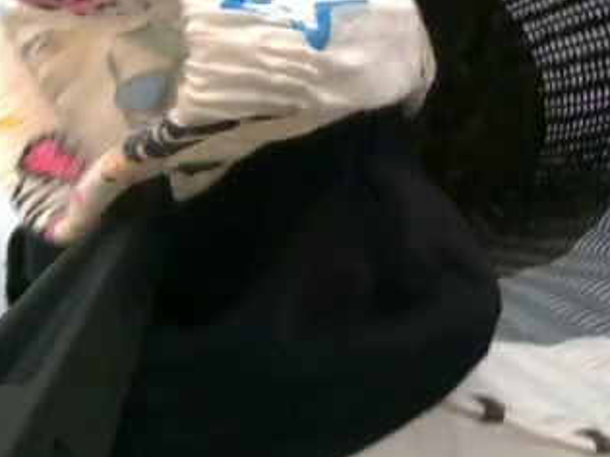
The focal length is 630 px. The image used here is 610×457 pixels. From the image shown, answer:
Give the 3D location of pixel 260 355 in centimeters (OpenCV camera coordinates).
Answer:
(-1.1, 3.2, 16.1)

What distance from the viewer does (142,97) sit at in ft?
0.497

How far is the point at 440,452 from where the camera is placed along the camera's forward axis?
725mm

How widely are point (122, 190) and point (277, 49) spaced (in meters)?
0.050

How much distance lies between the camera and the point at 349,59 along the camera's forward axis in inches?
5.21

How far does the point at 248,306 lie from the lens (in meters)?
0.162

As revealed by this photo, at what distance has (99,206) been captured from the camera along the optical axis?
147 mm

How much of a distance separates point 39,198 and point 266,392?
7.2 centimetres

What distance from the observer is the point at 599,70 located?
1.880 ft

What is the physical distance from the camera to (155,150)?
0.437ft

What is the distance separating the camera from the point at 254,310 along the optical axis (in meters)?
0.162

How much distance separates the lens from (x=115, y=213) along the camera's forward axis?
0.149 m

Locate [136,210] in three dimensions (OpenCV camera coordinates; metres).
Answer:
(-0.039, -0.005, 0.151)

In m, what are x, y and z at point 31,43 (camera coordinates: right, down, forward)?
(-0.066, -0.045, 0.156)
